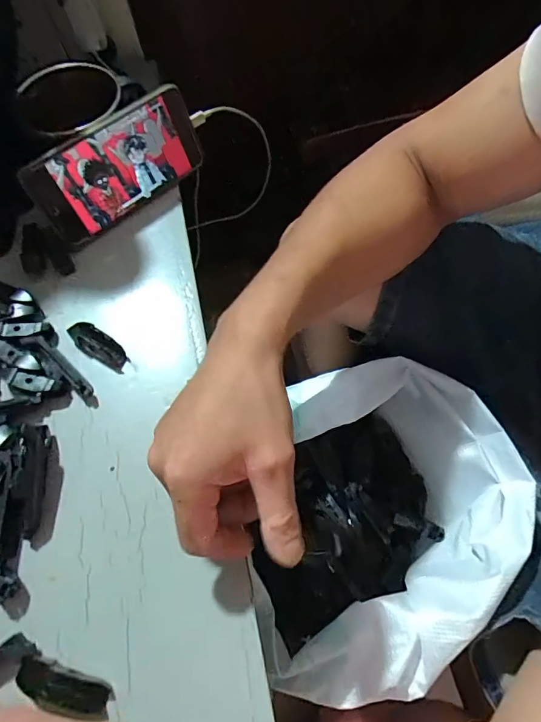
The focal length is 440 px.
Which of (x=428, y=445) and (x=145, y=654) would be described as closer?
(x=145, y=654)

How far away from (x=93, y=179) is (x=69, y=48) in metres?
0.26

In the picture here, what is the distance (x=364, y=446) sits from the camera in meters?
0.52

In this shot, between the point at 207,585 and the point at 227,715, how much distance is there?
71 millimetres

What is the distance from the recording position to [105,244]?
15.82 inches

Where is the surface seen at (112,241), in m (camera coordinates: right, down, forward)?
(-0.146, -0.110, 0.404)

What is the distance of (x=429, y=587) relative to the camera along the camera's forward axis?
39.0 centimetres

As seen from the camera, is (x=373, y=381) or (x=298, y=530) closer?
(x=298, y=530)

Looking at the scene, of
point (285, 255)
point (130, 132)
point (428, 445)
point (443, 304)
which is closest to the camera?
point (285, 255)

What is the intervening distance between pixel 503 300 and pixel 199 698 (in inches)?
15.92

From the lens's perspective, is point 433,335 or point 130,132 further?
point 433,335

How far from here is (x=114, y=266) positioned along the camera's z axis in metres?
0.40

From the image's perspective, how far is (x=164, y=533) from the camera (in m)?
0.30

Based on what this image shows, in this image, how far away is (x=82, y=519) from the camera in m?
0.30

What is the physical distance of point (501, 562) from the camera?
1.255ft

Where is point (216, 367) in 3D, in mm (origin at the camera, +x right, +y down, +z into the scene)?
(-32, 4, 260)

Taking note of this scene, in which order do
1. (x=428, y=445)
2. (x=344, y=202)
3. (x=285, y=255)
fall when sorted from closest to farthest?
(x=285, y=255) → (x=344, y=202) → (x=428, y=445)

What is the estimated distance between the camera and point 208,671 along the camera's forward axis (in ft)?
0.88

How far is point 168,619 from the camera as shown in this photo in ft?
0.91

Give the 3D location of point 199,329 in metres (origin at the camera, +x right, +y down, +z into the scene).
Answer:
(-0.059, -0.026, 0.363)

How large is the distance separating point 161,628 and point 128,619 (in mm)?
21

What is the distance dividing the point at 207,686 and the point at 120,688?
51mm
